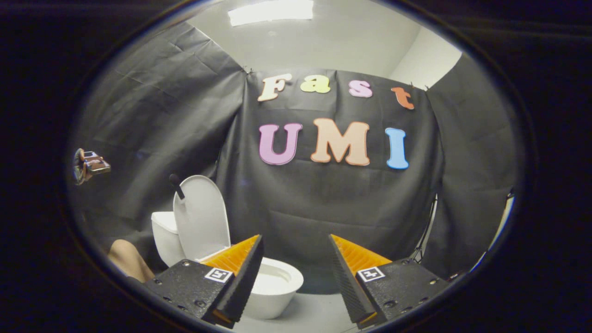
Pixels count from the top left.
Comparing how far the surface at (201, 83) and the surface at (234, 107) are from the camera, the farther is the surface at (234, 107).
Comparing how far the surface at (381, 238) and the surface at (245, 164) are from the camera, the farther is the surface at (245, 164).
The distance between the lens and the surface at (410, 100) is 82.6 cm.
Going straight from the surface at (307, 167) to the surface at (410, 100) covers 107.7 cm.
Along the camera's viewing axis, the surface at (324, 158) is 84.5 cm out.
Relative to the camera, the surface at (307, 167) sits at a depth of 85.6 cm.
